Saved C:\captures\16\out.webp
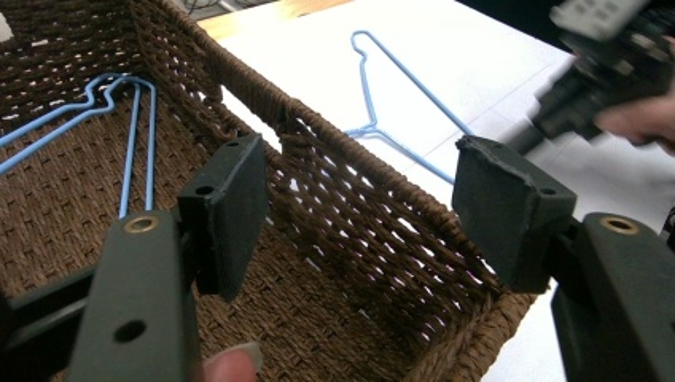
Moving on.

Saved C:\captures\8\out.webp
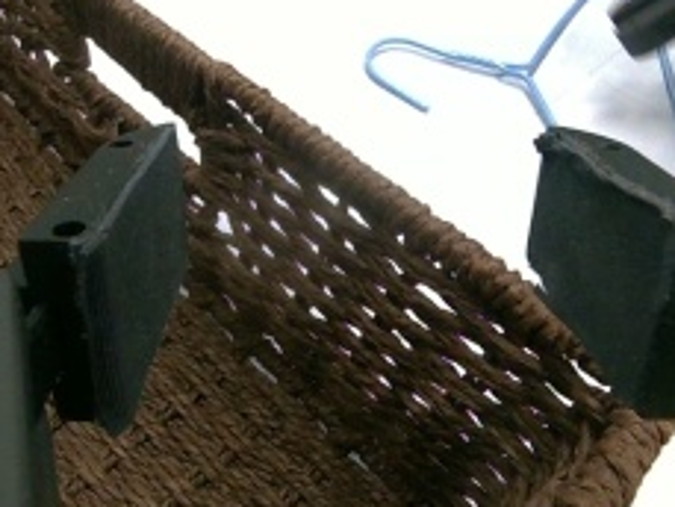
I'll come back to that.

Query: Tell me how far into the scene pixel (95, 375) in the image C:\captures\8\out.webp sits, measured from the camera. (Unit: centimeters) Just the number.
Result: 8.1
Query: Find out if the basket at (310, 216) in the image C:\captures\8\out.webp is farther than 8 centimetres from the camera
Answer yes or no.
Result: yes
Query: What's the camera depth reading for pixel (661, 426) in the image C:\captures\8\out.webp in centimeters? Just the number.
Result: 12.6
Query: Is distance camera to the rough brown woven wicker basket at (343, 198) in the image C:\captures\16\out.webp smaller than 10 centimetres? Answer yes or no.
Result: no
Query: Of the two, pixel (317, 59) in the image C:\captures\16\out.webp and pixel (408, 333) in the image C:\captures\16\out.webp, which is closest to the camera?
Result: pixel (408, 333) in the image C:\captures\16\out.webp
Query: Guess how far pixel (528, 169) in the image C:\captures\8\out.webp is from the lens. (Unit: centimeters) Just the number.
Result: 34.6
